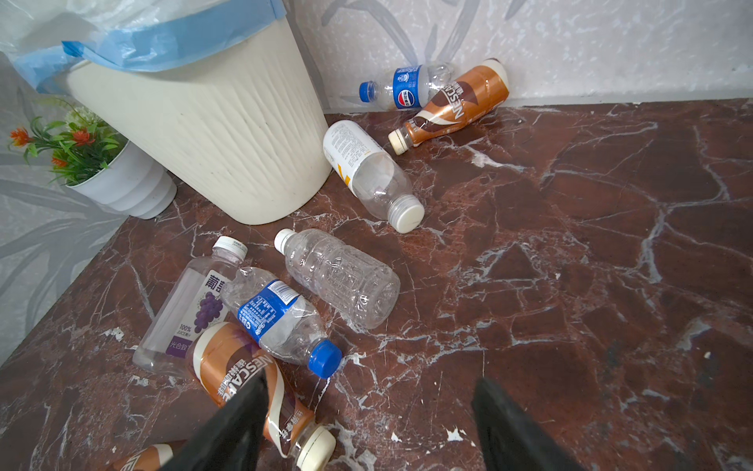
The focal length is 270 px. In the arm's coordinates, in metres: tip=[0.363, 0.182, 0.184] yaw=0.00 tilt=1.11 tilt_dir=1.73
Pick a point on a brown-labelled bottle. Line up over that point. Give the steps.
Brown-labelled bottle: pixel (220, 363)
Where the gripper would land: (427, 418)
Offset right in the picture ~ -0.181 m
Offset up in the picture ~ 0.042 m
Picture right, in the arm's axes = (cos(yaw), sin(yaw)) = (cos(0.00), sin(0.00)) = (1.000, 0.000)
Picture up, in the arm's axes = (-sin(yaw), cos(yaw)) = (0.000, 1.000)
Move = offset right * picture right + offset up * picture up = -0.181 * (1.000, 0.000) + 0.042 * (0.000, 1.000) = (-0.181, 0.042) m
Goal = tip + move = (0.363, 0.182) + (-0.181, 0.042) = (0.182, 0.224) m
Length of the move = sqrt((-0.181)**2 + 0.042**2) = 0.186 m
Lined up before moving (within 0.02 m)? 0.186 >= 0.02, so no
